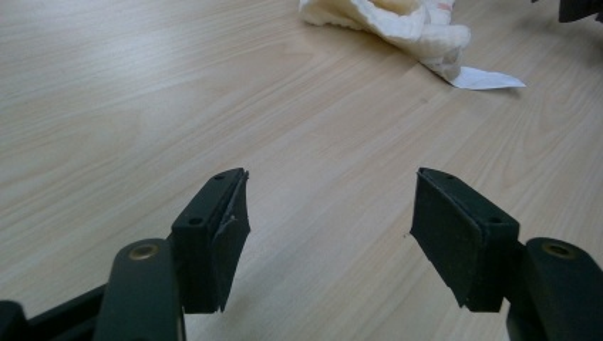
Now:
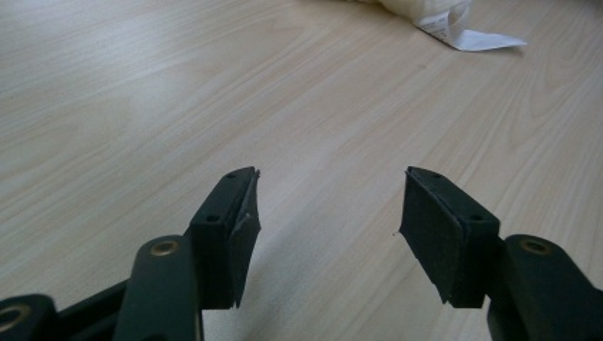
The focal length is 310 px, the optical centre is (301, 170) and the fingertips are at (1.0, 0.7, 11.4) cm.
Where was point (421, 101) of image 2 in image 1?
[421, 135]
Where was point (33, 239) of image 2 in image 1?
[35, 246]
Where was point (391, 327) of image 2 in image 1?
out of view
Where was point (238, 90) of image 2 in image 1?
[246, 111]
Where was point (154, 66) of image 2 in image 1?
[166, 81]
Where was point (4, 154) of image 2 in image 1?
[14, 158]
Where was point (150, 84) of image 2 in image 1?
[161, 99]
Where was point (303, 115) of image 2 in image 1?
[307, 141]
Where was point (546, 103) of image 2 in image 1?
[540, 144]
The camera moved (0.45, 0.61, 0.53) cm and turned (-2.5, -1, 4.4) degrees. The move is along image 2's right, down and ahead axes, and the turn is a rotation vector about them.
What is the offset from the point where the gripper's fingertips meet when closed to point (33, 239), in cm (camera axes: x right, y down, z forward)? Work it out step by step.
Match in image 1: (35, 246)
Lens distortion: small
Corrected for the turn = (35, 246) rotated by (2.5, 1, -4.4) degrees = (53, 250)
Disparity in x = 53 - 33 = 20 px
Pixels from centre = 53 - 301 = -248 px
Depth = (focal length · move right - pixels from centre · move ahead) / disparity = (310 · 0.45 - (-248) · 0.53) / 20 = (139.5 - (-131.44)) / 20 = 270.94 / 20 = 13.5 cm
Right of the camera ≈ -11.8 cm
Down from the camera ≈ 3.1 cm
From the fingertips = (right, down, depth) - fingertips = (-11.8, 3.1, 13.5) - (1.0, 0.7, 11.4) = (-12.8, 2.4, 2.1) cm
Between the fingers? no
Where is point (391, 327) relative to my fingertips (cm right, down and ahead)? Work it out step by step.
Match in image 1: out of view, so can't triangulate
Depth ≈ 13.1 cm
Right of the camera = (x - centre x) · depth / focal length = (391 - 301) · 13.1 / 310 = 3.8 cm
Down from the camera = (y - centre y) · depth / focal length = (327 - 170) · 13.1 / 310 = 6.6 cm
From the fingertips = (right, down, depth) - fingertips = (3.8, 6.6, 13.1) - (1.0, 0.7, 11.4) = (2.8, 5.9, 1.7) cm
Between the fingers? no
